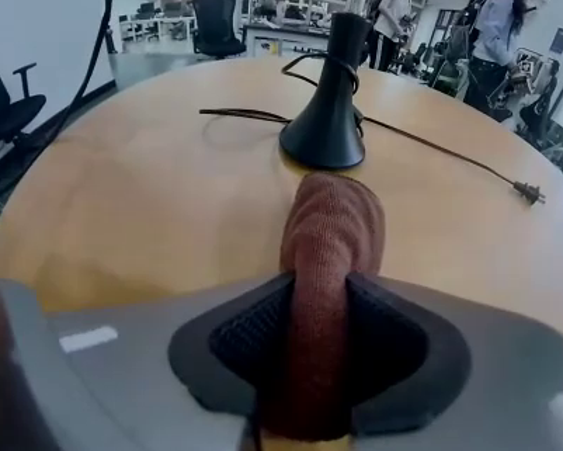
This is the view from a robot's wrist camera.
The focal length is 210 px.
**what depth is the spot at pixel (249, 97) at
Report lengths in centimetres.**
Roughly 28.8 centimetres from the viewpoint.

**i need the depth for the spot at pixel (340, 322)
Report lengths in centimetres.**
Close to 9.5 centimetres.

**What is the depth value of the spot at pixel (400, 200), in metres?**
0.179 metres or so.

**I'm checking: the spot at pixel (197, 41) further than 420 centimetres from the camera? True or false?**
False.

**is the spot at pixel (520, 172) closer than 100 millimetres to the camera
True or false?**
False.

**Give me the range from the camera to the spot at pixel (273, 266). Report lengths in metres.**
0.143 metres from the camera.

